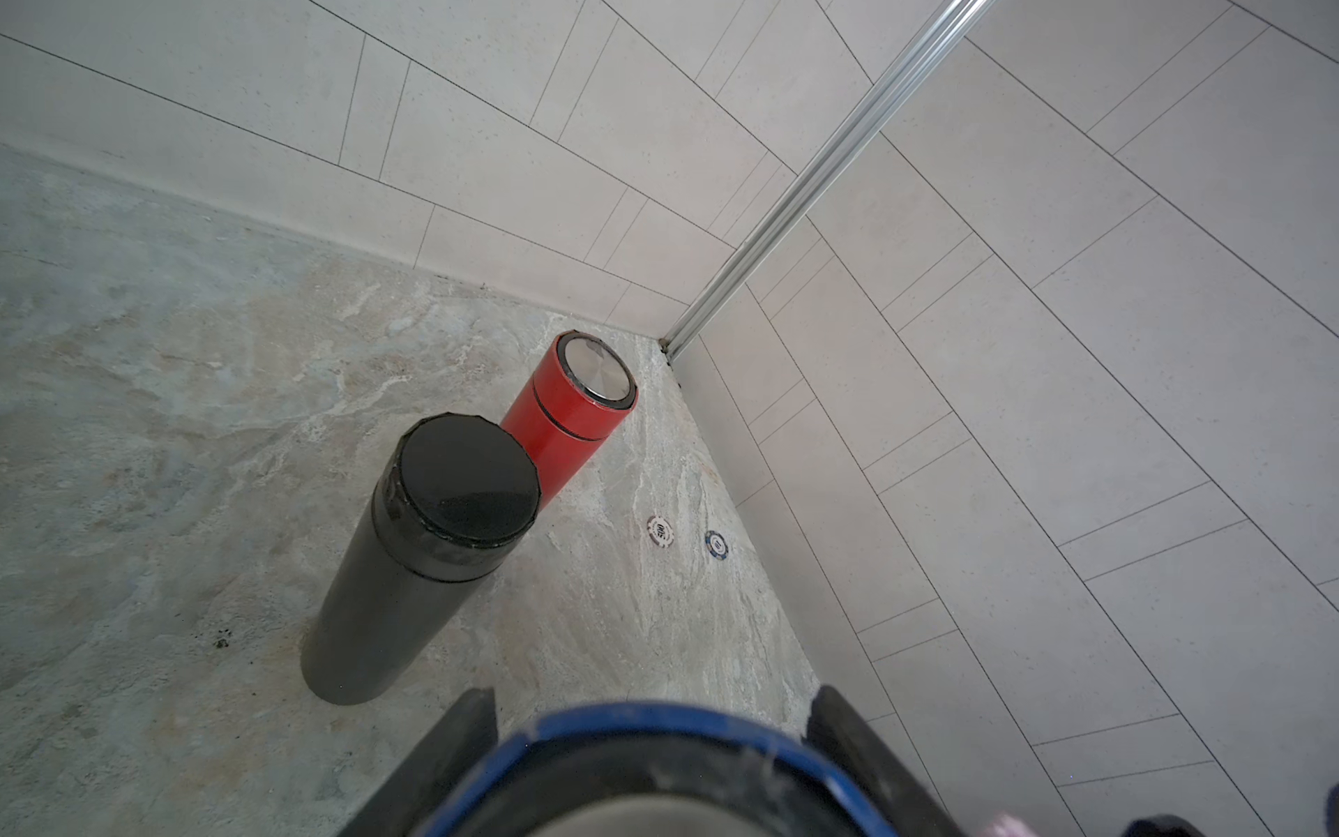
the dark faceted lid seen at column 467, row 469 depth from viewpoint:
19.7 centimeters.
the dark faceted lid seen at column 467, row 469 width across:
6.0 centimeters.
